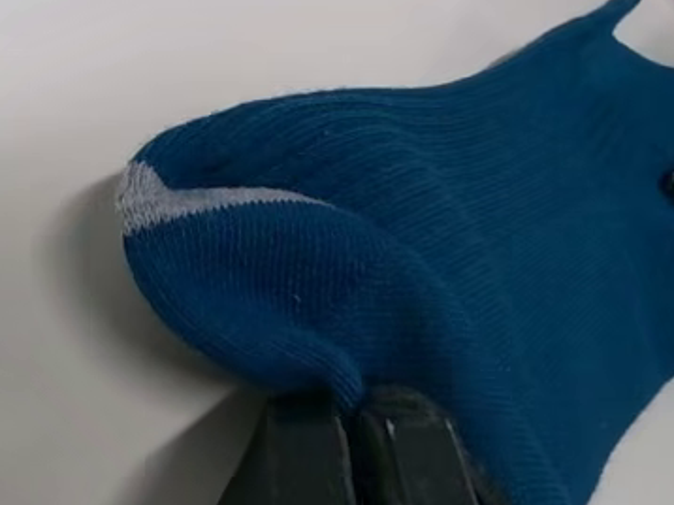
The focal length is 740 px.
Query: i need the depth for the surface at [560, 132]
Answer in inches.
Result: 6.9 inches.
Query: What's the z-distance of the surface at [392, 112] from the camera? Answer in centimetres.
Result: 12.9 centimetres.
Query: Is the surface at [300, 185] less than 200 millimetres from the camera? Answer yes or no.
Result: Yes.
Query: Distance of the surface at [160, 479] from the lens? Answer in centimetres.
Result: 8.6 centimetres.
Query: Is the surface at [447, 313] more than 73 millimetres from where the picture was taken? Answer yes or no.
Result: Yes.
